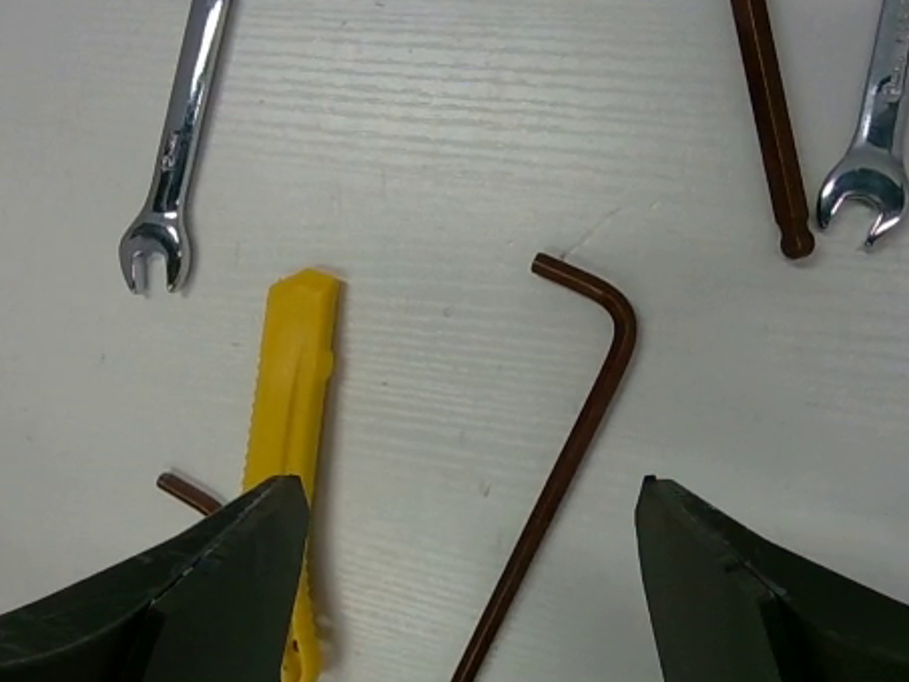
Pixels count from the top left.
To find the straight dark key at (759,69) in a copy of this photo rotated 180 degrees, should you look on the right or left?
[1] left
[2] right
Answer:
[1]
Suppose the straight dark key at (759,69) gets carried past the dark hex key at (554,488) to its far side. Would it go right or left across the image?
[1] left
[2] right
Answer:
[1]
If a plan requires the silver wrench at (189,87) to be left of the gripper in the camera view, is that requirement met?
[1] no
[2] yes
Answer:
[2]
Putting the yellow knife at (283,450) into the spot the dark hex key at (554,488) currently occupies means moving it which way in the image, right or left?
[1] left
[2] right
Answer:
[2]
